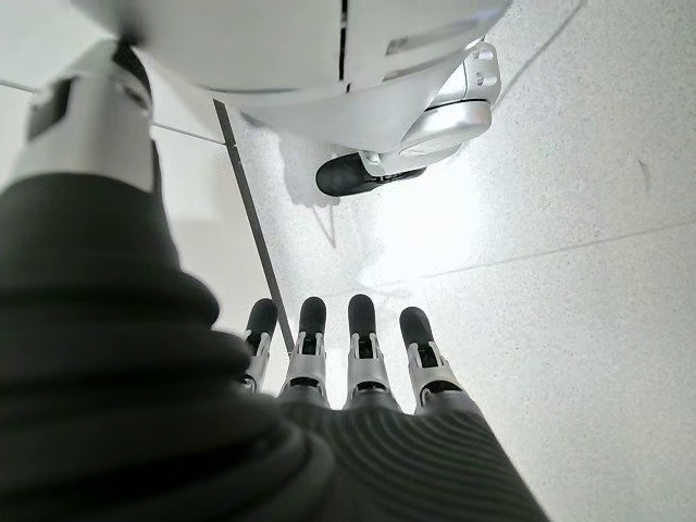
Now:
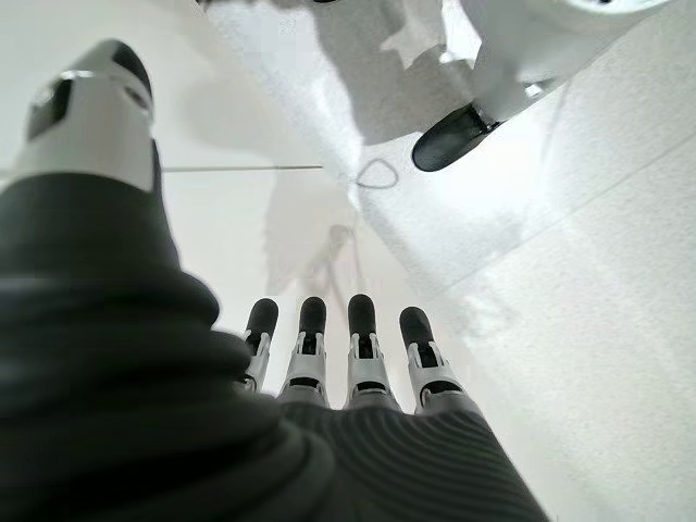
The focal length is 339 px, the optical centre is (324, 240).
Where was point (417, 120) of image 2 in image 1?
[333, 144]
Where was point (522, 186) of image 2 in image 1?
[393, 240]
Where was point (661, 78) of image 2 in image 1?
[527, 200]
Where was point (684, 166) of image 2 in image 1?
[515, 278]
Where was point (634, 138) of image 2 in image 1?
[488, 239]
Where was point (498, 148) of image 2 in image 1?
[387, 200]
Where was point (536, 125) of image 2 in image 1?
[422, 195]
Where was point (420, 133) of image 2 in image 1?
[331, 157]
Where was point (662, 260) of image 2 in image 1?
[472, 345]
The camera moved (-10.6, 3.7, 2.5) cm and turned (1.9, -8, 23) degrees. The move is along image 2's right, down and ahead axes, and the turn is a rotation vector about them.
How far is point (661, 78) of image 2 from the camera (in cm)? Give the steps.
In image 1: (527, 200)
Lens distortion: too large to triangulate
Estimated depth ≈ 43.9 cm
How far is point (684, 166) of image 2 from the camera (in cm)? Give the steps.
In image 1: (515, 278)
Lens distortion: too large to triangulate
Estimated depth ≈ 45.4 cm
